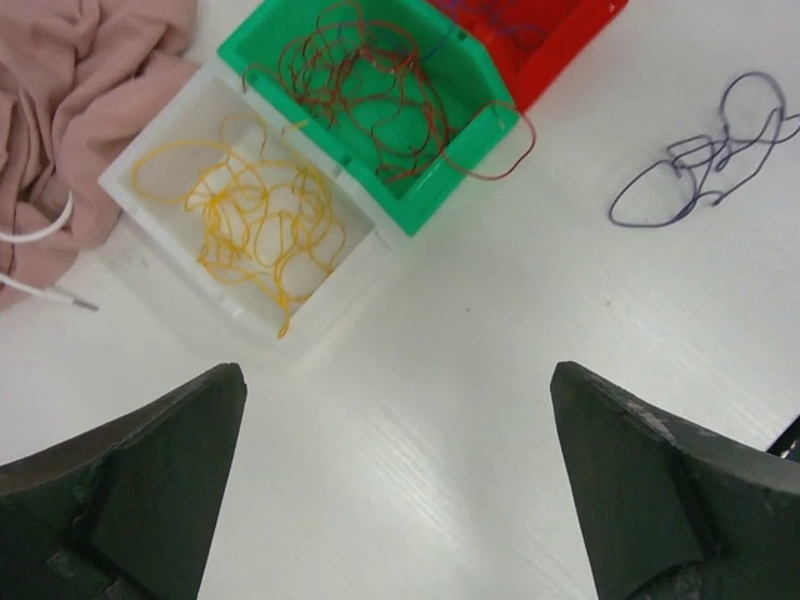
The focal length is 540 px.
Question: Which side should I shove the pink garment at (x=35, y=81) from, right or left, so it slides out of the frame across the closer side edge?
Answer: right

Question: Would turning the camera left reduce the error in centring the pink garment at (x=35, y=81)?
Answer: yes

